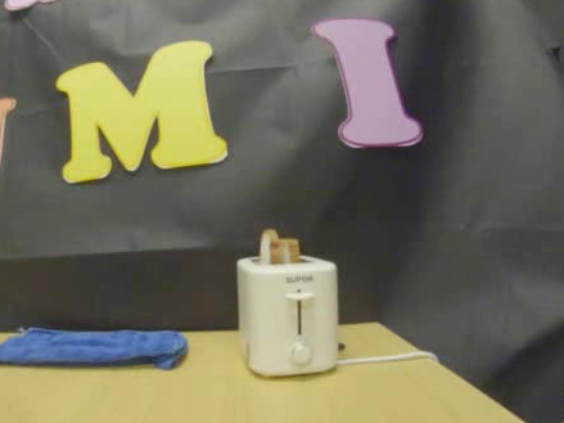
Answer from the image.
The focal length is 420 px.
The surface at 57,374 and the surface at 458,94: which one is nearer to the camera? The surface at 57,374, I think.
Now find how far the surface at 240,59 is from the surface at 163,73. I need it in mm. I get 159 mm.
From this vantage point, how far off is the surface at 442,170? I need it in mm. Depth: 694 mm.
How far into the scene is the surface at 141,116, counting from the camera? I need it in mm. 769 mm, roughly.
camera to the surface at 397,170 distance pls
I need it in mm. The depth is 704 mm.
